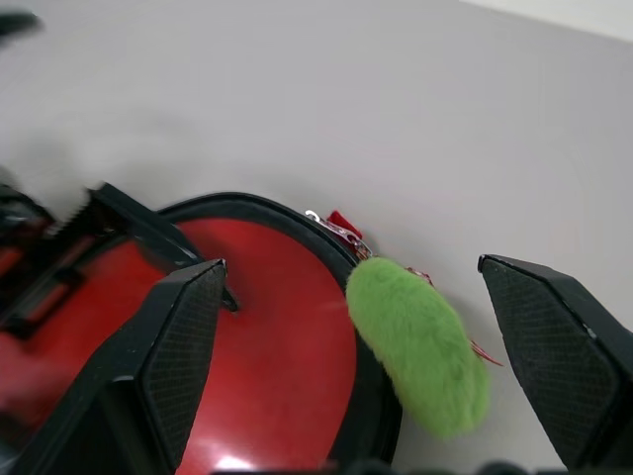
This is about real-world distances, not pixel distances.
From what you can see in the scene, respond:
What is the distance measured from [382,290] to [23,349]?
0.524 feet

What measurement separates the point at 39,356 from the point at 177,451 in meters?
0.14

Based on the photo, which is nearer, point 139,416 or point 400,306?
point 139,416

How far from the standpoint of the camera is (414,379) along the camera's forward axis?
121mm

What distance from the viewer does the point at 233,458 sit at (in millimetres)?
142

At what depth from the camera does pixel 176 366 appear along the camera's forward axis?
7.0 cm

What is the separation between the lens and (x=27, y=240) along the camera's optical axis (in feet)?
0.60

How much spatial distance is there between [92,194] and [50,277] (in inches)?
1.72

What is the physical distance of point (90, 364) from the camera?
0.199ft

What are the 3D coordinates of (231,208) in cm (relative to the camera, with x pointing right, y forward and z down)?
(-4.2, 20.5, -1.5)

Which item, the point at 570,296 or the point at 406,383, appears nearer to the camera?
the point at 570,296

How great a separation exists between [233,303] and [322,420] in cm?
5.9

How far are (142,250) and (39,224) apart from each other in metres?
0.06

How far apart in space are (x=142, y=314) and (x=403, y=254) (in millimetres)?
155

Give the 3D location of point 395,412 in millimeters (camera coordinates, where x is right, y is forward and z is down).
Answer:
(30, 140, 63)

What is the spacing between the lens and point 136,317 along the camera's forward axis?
2.75 inches

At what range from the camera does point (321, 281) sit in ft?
0.59

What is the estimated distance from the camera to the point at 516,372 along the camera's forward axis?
0.283ft

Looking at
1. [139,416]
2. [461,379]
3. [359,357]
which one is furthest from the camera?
[359,357]

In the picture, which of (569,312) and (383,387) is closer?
(569,312)

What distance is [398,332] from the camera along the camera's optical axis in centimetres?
12.6

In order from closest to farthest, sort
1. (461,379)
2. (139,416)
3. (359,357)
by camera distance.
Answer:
(139,416) → (461,379) → (359,357)

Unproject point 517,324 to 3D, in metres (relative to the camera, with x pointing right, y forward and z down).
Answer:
(0.046, 0.086, 0.019)
